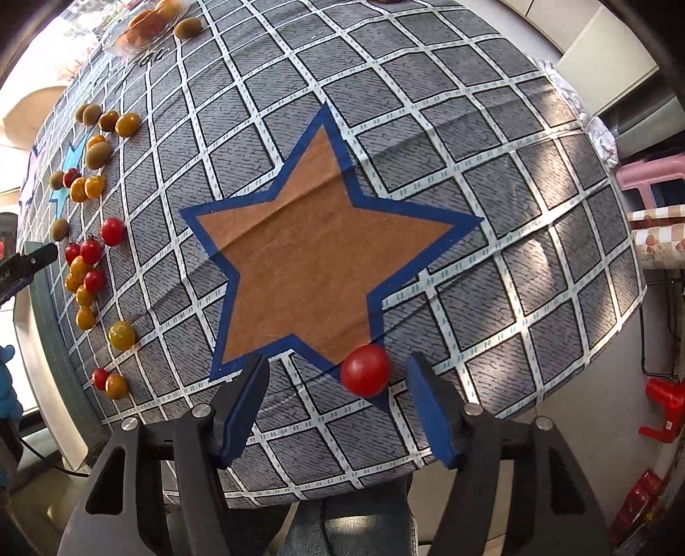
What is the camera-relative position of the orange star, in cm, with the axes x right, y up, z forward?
[-1.2, 1.8, 12.6]
